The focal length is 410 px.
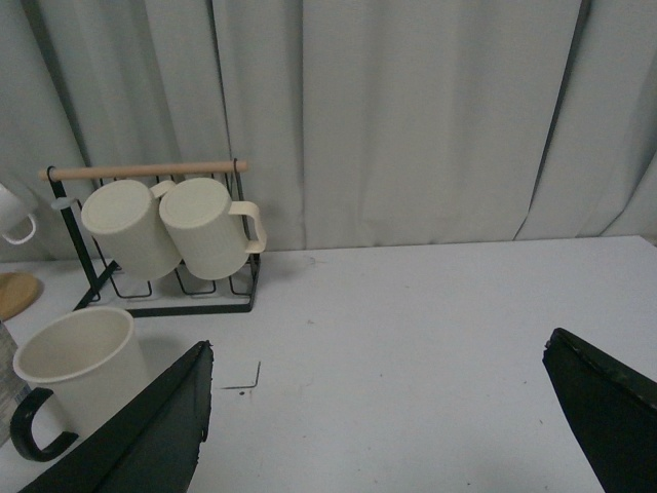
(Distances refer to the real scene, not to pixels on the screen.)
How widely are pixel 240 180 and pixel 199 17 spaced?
7.03 inches

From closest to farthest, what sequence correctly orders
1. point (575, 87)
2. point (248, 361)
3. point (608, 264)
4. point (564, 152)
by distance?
point (248, 361) < point (575, 87) < point (564, 152) < point (608, 264)

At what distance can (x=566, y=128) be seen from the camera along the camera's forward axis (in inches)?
20.73

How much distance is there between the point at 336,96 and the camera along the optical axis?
49.1 centimetres

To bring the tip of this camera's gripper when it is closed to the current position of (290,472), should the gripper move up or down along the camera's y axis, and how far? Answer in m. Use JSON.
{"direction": "down", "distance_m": 0.160}

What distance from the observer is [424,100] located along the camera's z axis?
504mm

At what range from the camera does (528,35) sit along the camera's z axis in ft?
1.528

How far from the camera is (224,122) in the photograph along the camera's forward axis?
1.665 ft

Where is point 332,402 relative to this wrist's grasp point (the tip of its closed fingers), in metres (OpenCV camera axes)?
(-0.005, 0.123, 0.293)

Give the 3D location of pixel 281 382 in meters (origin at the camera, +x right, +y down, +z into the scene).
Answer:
(-0.048, 0.134, 0.416)

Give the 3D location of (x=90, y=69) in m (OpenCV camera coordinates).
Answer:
(-0.274, -0.210, 0.466)

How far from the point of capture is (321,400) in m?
0.396

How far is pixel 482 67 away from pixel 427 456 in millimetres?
431

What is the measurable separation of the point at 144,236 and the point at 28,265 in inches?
13.03

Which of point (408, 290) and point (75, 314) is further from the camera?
point (408, 290)

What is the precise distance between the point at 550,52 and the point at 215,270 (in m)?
0.468

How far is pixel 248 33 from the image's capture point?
1.488 ft

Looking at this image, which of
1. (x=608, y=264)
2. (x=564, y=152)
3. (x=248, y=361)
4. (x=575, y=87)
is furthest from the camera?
(x=608, y=264)

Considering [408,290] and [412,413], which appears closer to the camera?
[412,413]

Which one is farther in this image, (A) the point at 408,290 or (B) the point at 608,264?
(B) the point at 608,264

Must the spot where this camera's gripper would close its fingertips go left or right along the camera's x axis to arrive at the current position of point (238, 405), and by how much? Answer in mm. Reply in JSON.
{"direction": "left", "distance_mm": 95}

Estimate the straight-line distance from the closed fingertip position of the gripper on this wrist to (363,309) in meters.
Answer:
0.416

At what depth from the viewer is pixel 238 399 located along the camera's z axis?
40.0 centimetres

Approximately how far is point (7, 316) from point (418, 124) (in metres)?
0.571

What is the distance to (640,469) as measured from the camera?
0.070 metres

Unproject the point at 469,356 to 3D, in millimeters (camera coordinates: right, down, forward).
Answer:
(152, 114, 441)

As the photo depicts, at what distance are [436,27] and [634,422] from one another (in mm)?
488
